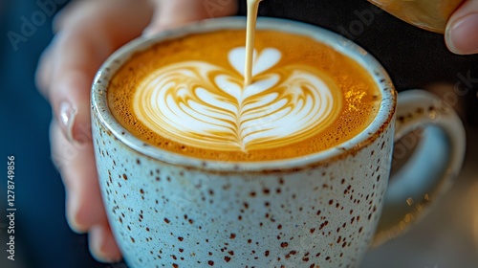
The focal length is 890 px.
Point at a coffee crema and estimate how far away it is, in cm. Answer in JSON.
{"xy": [236, 112], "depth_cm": 27.5}
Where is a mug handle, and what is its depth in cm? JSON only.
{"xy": [420, 161], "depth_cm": 31.1}
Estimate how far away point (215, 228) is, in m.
0.25
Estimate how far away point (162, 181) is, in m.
0.24
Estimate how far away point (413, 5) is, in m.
0.26
